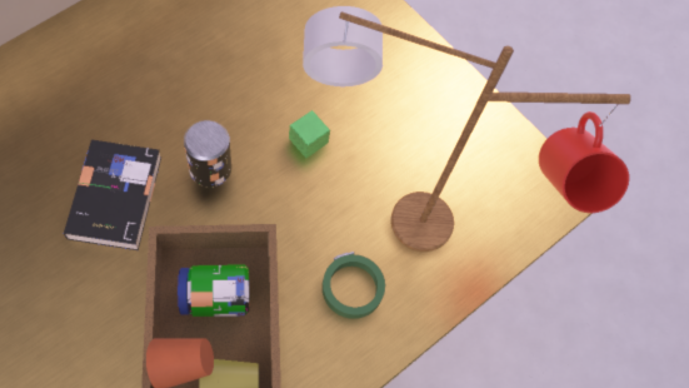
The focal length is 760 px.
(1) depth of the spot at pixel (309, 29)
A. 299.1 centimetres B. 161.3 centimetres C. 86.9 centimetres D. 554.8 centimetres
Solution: C. 86.9 centimetres
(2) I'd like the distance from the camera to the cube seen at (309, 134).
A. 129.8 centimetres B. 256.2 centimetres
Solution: A. 129.8 centimetres
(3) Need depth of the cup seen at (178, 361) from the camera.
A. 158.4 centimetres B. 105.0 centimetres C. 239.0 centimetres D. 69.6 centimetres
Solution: B. 105.0 centimetres
